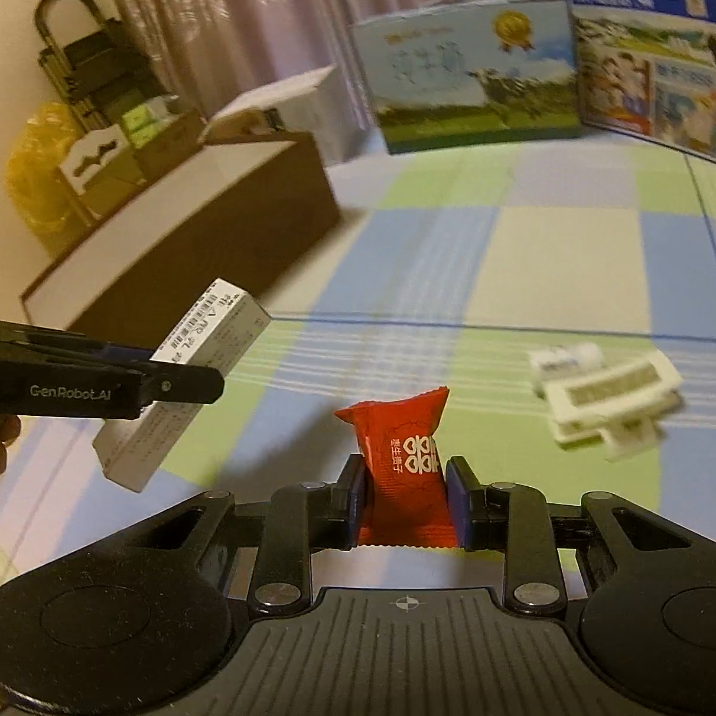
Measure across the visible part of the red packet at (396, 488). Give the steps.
Real size ≈ 4.6 cm
Endpoints: (392, 402), (399, 545)
Size in the image = √((399 - 392)² + (545 - 402)²) = 143 px
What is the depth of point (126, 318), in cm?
31.7
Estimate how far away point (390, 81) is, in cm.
48.9
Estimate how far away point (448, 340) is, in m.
0.33
